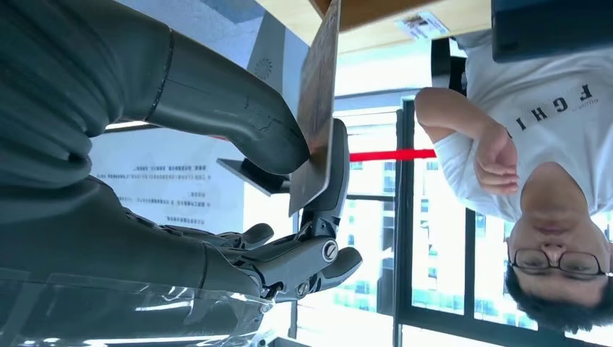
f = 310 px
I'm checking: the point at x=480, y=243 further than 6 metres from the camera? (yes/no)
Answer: no
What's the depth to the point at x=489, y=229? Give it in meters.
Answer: 3.07
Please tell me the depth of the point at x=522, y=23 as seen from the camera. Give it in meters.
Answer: 0.28
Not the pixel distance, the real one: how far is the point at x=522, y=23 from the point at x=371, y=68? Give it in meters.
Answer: 2.47
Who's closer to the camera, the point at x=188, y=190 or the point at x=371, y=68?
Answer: point at x=371, y=68
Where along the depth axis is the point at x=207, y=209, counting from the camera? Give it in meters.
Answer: 3.35
